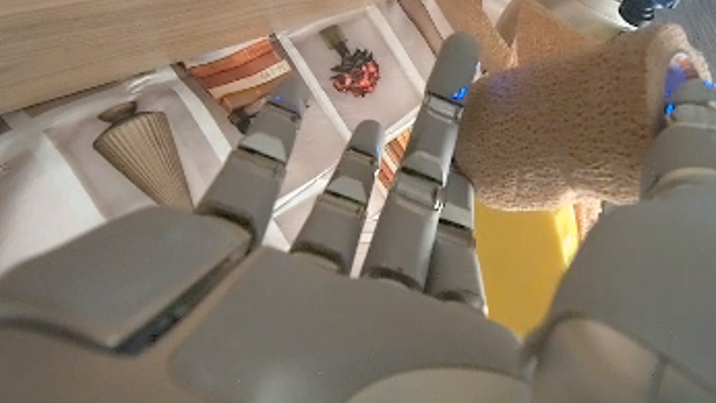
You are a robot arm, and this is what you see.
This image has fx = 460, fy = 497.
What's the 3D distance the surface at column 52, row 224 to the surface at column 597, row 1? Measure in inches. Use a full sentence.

The surface at column 52, row 224 and the surface at column 597, row 1 sit about 20.7 inches from each other.

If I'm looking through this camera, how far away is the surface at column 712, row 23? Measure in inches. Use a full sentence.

The distance between the camera and the surface at column 712, row 23 comes out to 61.3 inches.

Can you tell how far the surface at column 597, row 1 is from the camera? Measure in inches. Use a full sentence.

Along the camera's viewing axis, the surface at column 597, row 1 is 9.7 inches out.

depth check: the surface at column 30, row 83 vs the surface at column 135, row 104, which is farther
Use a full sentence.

Of the pair the surface at column 30, row 83 and the surface at column 135, row 104, the one farther out is the surface at column 135, row 104.

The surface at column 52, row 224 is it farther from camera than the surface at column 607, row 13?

Yes.

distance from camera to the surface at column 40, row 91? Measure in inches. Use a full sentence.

The distance from the camera to the surface at column 40, row 91 is 19.5 inches.

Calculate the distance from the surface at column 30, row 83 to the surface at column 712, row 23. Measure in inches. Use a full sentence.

As the crow flies, the surface at column 30, row 83 to the surface at column 712, row 23 is 81.2 inches.

